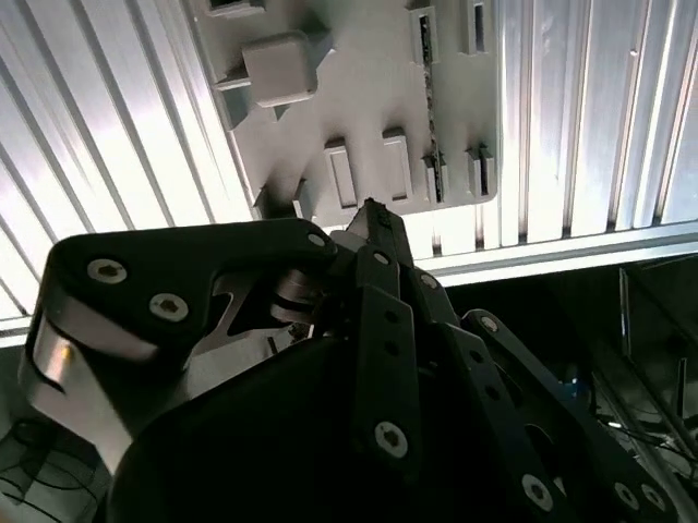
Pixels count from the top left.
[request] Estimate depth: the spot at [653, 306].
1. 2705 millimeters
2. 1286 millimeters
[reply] 2
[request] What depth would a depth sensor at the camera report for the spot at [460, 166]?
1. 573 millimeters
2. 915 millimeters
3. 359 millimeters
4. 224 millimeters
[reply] 3
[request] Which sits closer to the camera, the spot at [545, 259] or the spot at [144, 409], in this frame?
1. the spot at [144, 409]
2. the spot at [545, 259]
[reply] 1
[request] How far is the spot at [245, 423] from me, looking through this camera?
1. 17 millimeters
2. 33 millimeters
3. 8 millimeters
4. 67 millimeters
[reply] 4
